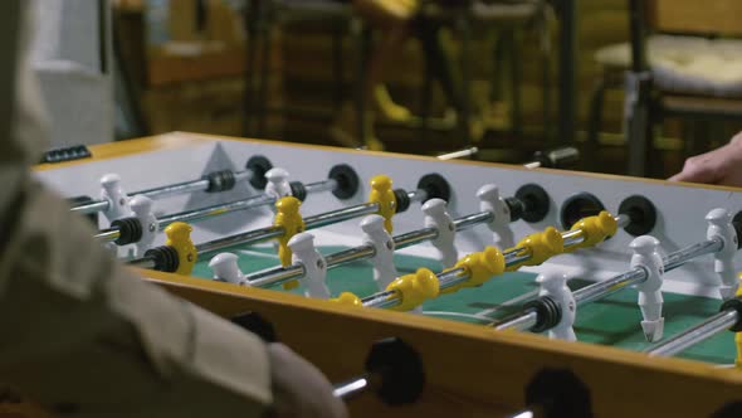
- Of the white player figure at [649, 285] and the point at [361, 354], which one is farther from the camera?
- The white player figure at [649, 285]
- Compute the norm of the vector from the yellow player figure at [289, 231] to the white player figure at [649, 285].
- Around 0.46 metres
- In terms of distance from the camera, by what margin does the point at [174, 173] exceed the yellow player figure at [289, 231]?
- Around 0.36 metres
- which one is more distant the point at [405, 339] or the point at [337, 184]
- The point at [337, 184]
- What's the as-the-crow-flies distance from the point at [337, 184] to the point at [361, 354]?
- Around 0.80 metres
